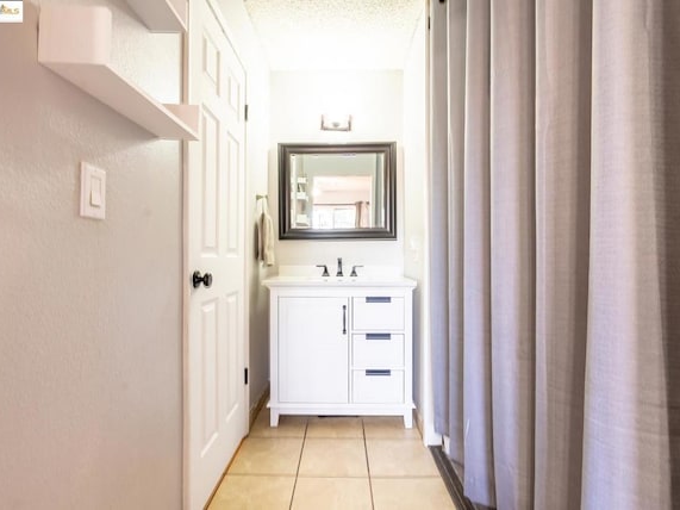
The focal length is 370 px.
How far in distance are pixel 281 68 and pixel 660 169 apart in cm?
262

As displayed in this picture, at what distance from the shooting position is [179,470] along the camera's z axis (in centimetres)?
127

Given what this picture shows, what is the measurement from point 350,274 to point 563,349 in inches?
75.3

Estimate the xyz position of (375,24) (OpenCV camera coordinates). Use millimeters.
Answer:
(213, -1380, 2209)

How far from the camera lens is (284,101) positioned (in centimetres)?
276

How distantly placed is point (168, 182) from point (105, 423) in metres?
0.71

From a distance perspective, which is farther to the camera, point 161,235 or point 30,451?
point 161,235

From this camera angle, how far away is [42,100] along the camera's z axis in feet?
2.19

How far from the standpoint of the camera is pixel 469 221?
126 cm

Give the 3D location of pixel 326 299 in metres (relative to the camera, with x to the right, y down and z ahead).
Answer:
(-0.08, 0.26, 2.15)

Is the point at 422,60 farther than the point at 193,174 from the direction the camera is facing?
Yes

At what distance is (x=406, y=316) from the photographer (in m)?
2.15

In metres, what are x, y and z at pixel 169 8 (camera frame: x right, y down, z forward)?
(-0.44, -0.63, 0.94)

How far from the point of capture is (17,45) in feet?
2.02

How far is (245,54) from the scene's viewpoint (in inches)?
82.5

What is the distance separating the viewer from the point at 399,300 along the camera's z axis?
2.15 metres

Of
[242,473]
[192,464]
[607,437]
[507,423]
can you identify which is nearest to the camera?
[607,437]

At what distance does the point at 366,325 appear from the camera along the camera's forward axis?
214cm

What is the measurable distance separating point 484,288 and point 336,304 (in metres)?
1.07

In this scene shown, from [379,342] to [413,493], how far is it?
77 centimetres

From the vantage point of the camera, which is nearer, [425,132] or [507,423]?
[507,423]

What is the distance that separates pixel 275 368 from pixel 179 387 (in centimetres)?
92

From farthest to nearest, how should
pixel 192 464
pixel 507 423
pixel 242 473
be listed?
1. pixel 242 473
2. pixel 192 464
3. pixel 507 423
